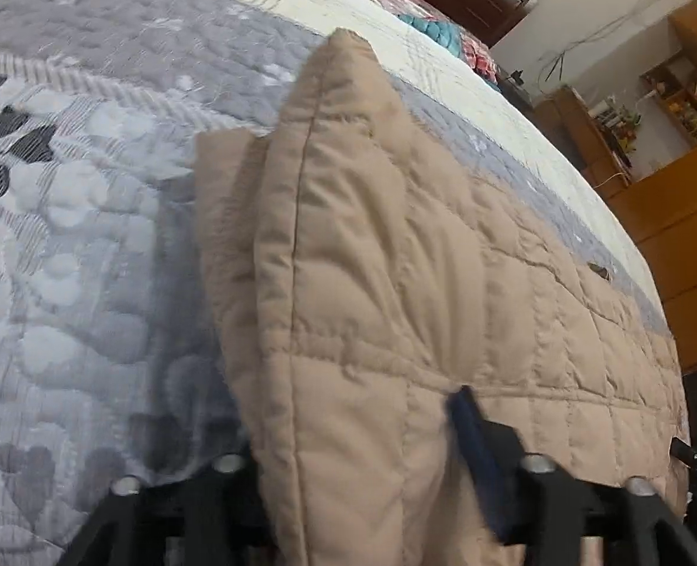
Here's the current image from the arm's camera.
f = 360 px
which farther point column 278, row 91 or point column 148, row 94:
Point column 278, row 91.
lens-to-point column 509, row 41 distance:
198.2 cm.
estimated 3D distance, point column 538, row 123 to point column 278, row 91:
289.4 cm.
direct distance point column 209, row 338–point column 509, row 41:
284.0 cm.
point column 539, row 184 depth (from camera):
33.8 cm.
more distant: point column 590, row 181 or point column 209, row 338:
Point column 590, row 181.
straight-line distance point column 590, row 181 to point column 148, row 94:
241.6 cm.
